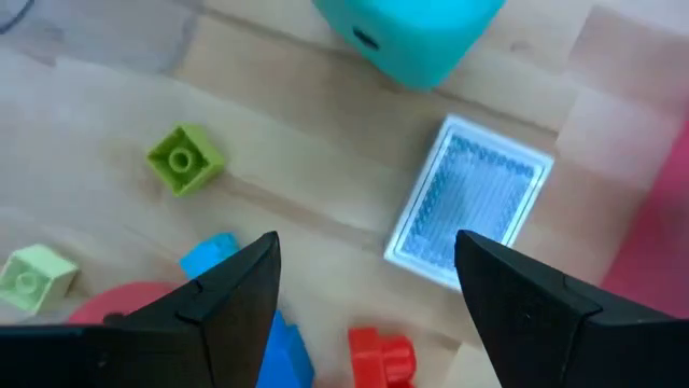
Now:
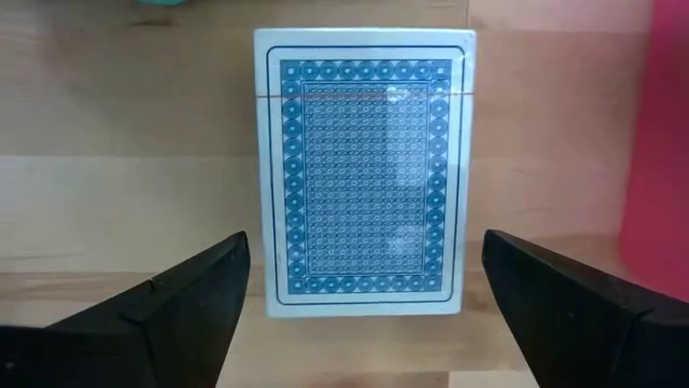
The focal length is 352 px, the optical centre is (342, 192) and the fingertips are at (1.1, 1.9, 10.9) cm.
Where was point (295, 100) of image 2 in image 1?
[451, 156]
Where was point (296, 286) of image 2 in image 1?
[406, 247]
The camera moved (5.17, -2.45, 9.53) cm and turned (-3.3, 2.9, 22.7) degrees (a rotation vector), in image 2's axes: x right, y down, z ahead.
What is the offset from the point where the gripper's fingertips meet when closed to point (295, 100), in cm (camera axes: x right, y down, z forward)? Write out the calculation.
Match in image 1: (451, 156)
Lens distortion: small
Without the rotation = (451, 156) rotated by (3.3, -2.9, -22.7) degrees = (407, 101)
Disparity in x = 407 - 295 = 112 px
Pixels from centre = 407 - 342 = 65 px
Depth = (focal length · move right - pixels from centre · move ahead) / disparity = (352 · 5.17 - 65 · 9.53) / 112 = (1819.84 - 619.45) / 112 = 1200.39 / 112 = 10.7 cm
Right of the camera = (x - centre x) · depth / focal length = (295 - 342) · 10.7 / 352 = -1.4 cm
Down from the camera = (y - centre y) · depth / focal length = (100 - 192) · 10.7 / 352 = -2.8 cm
From the fingertips = (right, down, depth) - fingertips = (-1.4, -2.8, 10.7) - (1.1, 1.9, 10.9) = (-2.5, -4.7, -0.2) cm
Between the fingers? no
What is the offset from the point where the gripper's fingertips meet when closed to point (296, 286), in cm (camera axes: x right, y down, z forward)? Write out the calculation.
Match in image 1: (406, 247)
Lens distortion: small
Without the rotation = (406, 247) rotated by (3.3, -2.9, -22.7) degrees = (400, 202)
Disparity in x = 400 - 296 = 104 px
Pixels from centre = 400 - 342 = 58 px
Depth = (focal length · move right - pixels from centre · move ahead) / disparity = (352 · 5.17 - 58 · 9.53) / 104 = (1819.84 - 552.74) / 104 = 1267.1 / 104 = 12.2 cm
Right of the camera = (x - centre x) · depth / focal length = (296 - 342) · 12.2 / 352 = -1.6 cm
Down from the camera = (y - centre y) · depth / focal length = (286 - 192) · 12.2 / 352 = 3.3 cm
From the fingertips = (right, down, depth) - fingertips = (-1.6, 3.3, 12.2) - (1.1, 1.9, 10.9) = (-2.7, 1.4, 1.3) cm
Between the fingers? maybe
